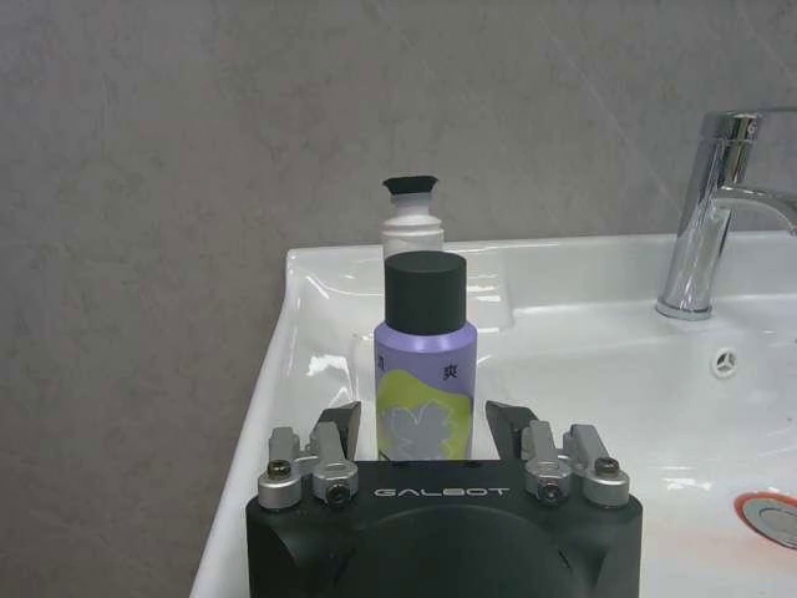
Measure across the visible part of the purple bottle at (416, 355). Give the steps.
Real span ≈ 4.1 cm
Opposite edges: (375, 355), (475, 355)
Span in the image = 475 − 375 = 100 px
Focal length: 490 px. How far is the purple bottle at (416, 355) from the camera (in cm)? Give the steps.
Distance = focal length × real span ÷ span in the image = 490 × 4.1 ÷ 100 = 20.1 cm
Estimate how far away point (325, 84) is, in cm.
44.9
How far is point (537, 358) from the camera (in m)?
0.427
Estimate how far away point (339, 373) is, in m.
0.413
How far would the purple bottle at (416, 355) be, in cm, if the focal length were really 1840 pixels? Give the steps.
Distance = focal length × real span ÷ span in the image = 1840 × 4.1 ÷ 100 = 75.4 cm
